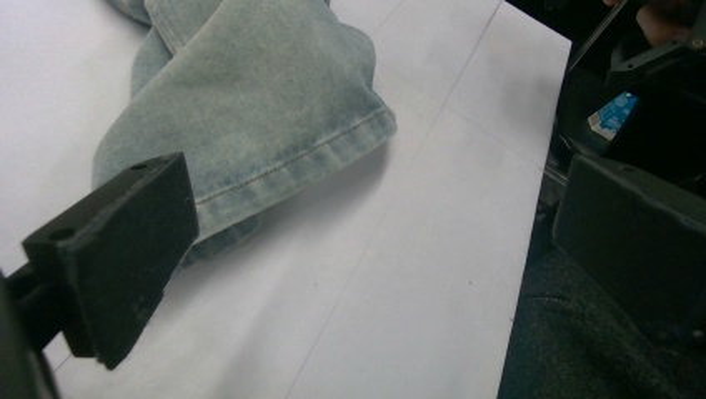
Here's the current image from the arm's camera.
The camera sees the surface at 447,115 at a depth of 319 mm.
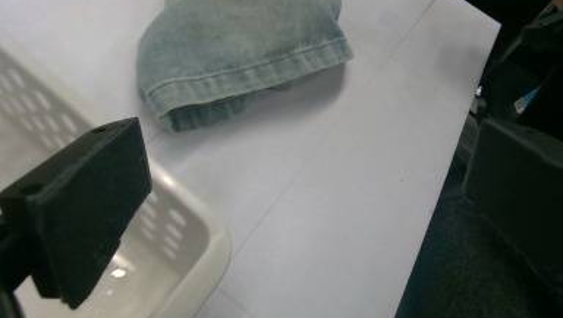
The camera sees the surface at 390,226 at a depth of 242 mm.
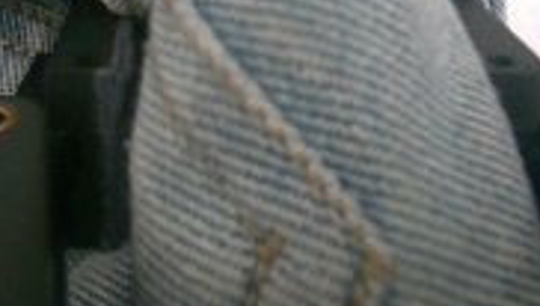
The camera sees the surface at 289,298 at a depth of 63 mm.
